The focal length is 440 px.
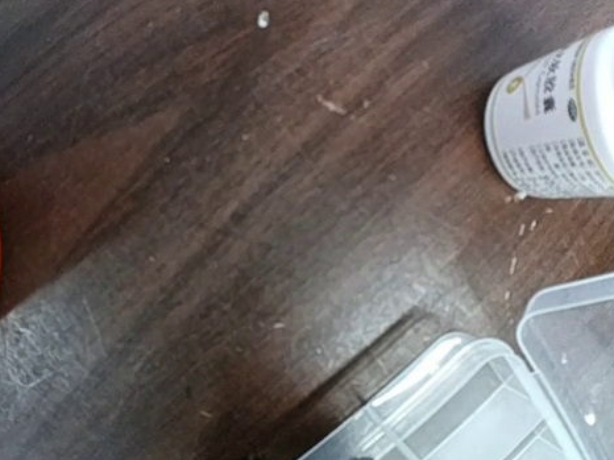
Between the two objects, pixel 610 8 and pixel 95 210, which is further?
pixel 610 8

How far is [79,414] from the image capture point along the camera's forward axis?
0.087 meters

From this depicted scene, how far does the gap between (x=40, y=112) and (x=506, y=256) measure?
0.115 m

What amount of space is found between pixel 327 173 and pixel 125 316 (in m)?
0.053

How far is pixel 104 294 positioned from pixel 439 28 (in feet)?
0.325

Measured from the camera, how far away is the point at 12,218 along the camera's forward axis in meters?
0.083

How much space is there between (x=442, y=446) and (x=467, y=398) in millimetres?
14

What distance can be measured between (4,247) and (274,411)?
0.072m

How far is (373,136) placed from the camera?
3.78 inches

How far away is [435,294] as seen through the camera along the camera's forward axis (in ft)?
0.329

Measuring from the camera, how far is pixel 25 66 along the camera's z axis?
0.082 m

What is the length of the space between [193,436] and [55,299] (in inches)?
1.72

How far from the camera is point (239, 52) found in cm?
9.0

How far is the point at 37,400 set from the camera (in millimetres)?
85

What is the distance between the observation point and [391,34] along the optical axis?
96 millimetres

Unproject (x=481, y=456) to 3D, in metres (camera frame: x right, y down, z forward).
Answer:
(0.047, 0.060, 0.102)

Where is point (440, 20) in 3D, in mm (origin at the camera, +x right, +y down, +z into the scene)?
(33, -52, 98)

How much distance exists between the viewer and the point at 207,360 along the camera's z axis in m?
0.092

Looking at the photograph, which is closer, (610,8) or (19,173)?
(19,173)

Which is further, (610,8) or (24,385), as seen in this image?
(610,8)

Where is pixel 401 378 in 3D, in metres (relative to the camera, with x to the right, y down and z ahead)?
(0.022, 0.035, 0.100)
